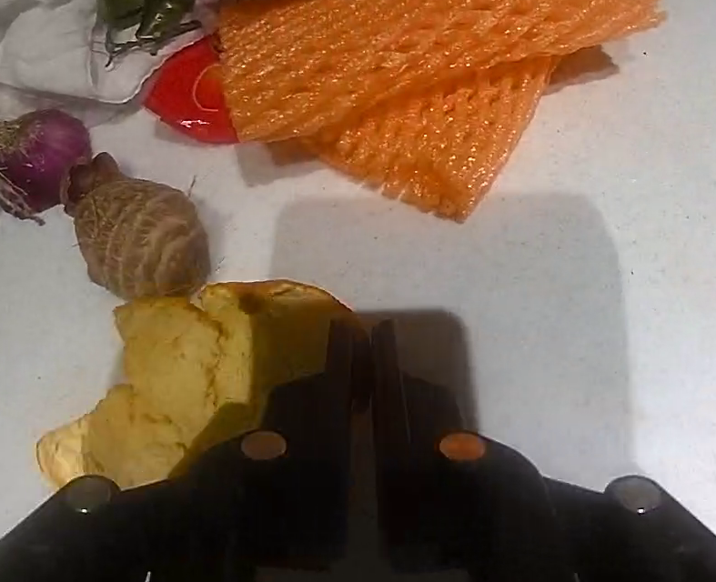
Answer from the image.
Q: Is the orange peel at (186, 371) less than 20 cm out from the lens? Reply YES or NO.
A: YES
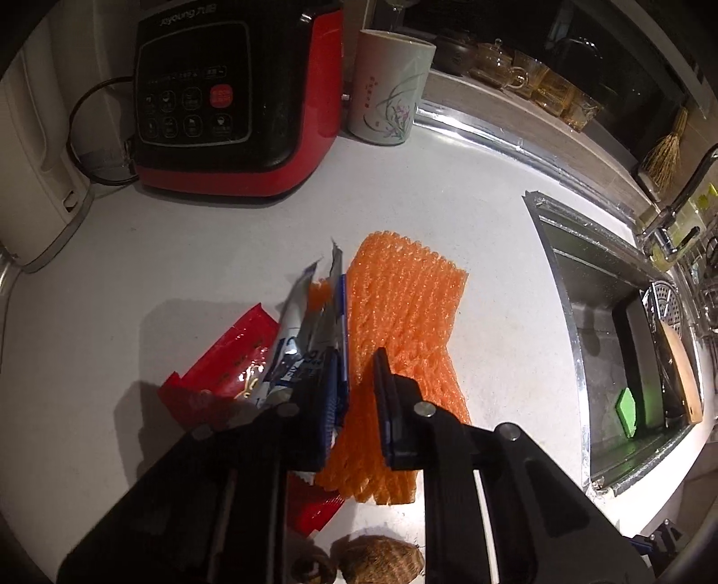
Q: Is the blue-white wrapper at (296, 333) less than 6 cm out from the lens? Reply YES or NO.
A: NO
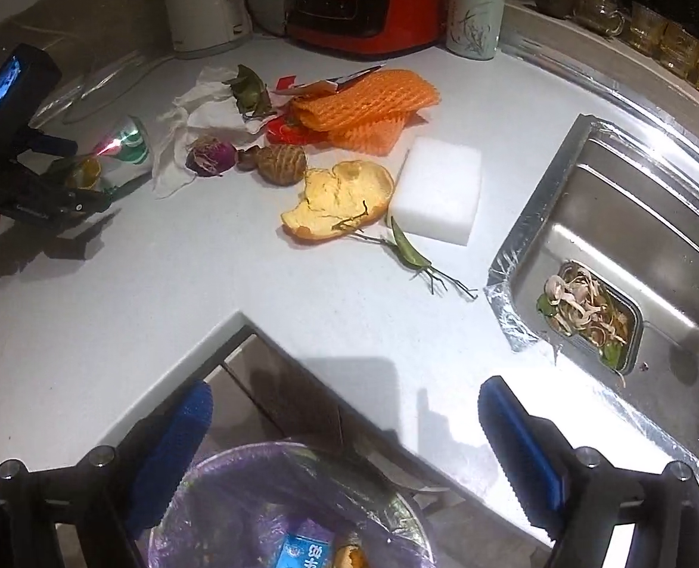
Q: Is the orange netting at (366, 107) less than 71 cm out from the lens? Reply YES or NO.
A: YES
